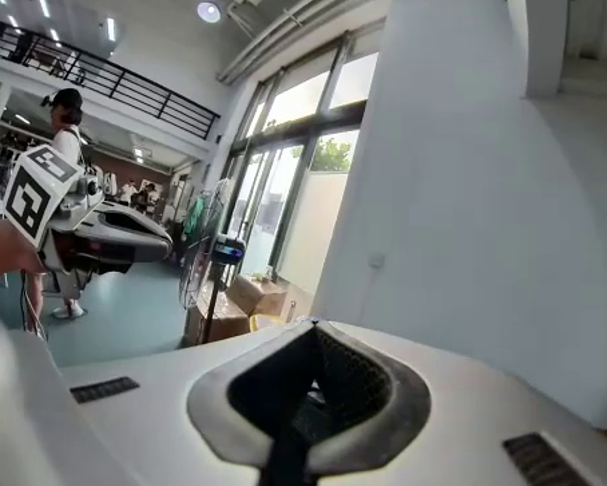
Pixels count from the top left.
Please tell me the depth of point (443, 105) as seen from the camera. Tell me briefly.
Looks like 0.95 m.
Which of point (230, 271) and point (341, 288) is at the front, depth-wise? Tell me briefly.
Point (341, 288) is the nearer one.
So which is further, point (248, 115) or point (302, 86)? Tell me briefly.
Point (248, 115) is farther.
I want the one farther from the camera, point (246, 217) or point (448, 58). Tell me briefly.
It's point (246, 217).
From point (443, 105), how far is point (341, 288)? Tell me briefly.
It comes to 1.39 m.
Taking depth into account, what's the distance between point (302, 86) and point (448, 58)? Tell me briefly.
About 2.30 m, straight-line.
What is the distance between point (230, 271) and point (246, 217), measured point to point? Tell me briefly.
0.82 m or so.
